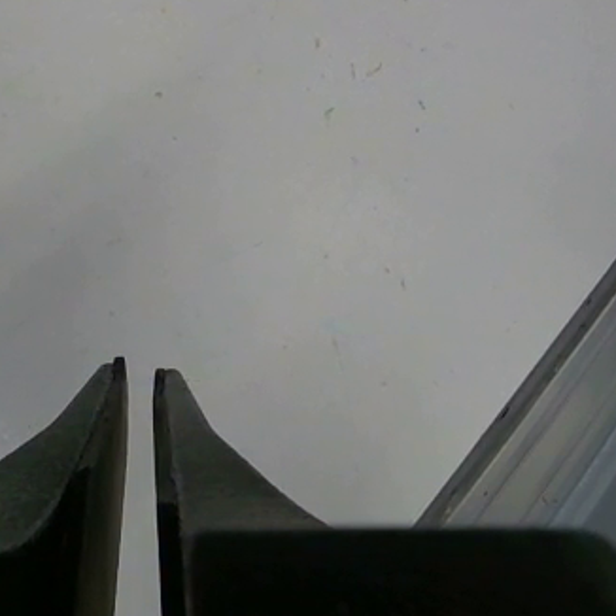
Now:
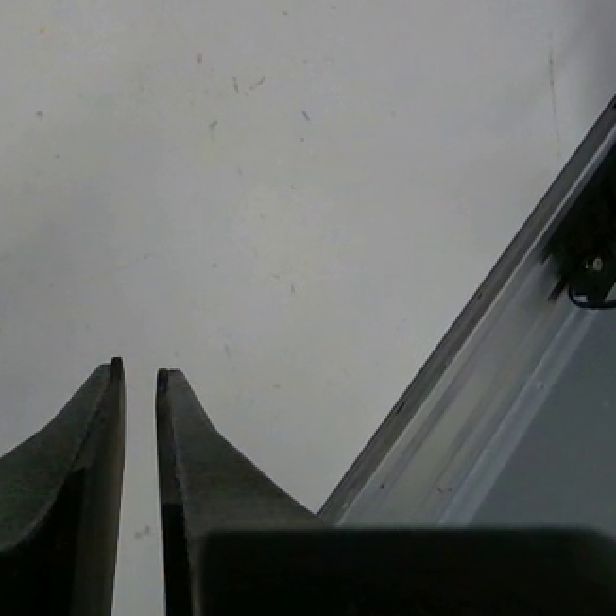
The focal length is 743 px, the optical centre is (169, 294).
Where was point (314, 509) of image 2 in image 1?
[416, 513]
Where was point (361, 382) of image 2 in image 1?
[469, 384]
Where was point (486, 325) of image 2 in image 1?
[598, 332]
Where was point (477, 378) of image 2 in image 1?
[587, 387]
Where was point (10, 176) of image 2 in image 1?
[128, 157]
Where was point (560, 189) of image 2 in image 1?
out of view
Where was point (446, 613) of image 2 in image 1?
on the gripper
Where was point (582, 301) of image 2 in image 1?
out of view
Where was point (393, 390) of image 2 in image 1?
[501, 394]
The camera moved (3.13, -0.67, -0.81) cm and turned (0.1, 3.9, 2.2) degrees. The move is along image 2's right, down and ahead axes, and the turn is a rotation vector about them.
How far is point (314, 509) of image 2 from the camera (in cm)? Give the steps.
In image 1: (416, 513)
Lens distortion: small
Without the rotation = (416, 513) rotated by (-0.1, -3.9, -2.2) degrees = (369, 501)
Parallax in x = 369 − 314 = 55 px
Pixels from centre = 369 − 169 = 200 px
Depth = (focal length × move right − pixels from centre × move ahead) ÷ parallax = (743 × 3.13 − 200 × (-0.81)) ÷ 55 = (2325.59 − (-162)) ÷ 55 = 2487.59 ÷ 55 = 45.2 cm
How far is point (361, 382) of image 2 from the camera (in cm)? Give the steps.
In image 1: (469, 384)
Lens distortion: small
Without the rotation = (469, 384) rotated by (-0.1, -3.9, -2.2) degrees = (415, 373)
Parallax in x = 415 − 361 = 54 px
Pixels from centre = 415 − 169 = 246 px
Depth = (focal length × move right − pixels from centre × move ahead) ÷ parallax = (743 × 3.13 − 246 × (-0.81)) ÷ 54 = (2325.59 − (-199.26)) ÷ 54 = 2524.85 ÷ 54 = 46.8 cm
